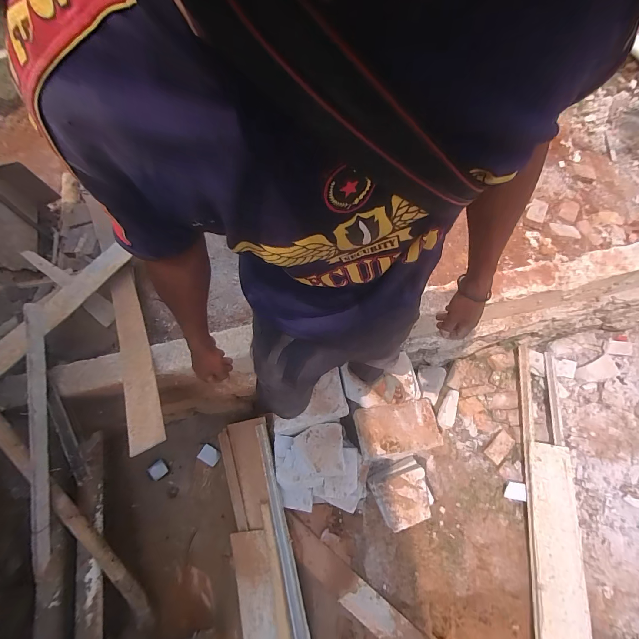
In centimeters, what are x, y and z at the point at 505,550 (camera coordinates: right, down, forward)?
(88.4, 109.4, 154.1)

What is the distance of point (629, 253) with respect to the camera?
1.339 m

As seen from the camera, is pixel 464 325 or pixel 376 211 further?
pixel 464 325

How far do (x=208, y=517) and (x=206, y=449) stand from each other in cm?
31.4

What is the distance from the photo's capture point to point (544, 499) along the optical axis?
151.5 centimetres

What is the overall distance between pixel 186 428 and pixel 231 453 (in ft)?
1.393

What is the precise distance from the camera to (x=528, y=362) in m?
1.769

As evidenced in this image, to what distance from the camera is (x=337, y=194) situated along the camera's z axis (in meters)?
0.231

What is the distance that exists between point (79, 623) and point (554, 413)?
2.339m

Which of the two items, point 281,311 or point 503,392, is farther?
point 503,392

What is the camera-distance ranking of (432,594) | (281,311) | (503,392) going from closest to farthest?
(281,311) < (432,594) < (503,392)

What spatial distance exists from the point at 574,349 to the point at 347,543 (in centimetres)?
164.1

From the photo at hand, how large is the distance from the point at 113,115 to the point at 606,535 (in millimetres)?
2363

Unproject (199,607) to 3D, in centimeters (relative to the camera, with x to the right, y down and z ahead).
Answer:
(-54.8, 131.1, 148.1)

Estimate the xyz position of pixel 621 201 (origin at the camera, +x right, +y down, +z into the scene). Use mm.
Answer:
(1767, -691, 1901)

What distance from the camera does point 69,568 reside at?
136.1cm

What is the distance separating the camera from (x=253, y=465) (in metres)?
1.511

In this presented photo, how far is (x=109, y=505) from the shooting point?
1.497m

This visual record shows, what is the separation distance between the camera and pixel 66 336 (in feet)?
4.325

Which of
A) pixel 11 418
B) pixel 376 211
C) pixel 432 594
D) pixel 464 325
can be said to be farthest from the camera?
pixel 432 594

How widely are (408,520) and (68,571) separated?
144.8 centimetres

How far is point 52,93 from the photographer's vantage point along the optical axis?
0.175 metres

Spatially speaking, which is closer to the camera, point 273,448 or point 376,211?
point 376,211
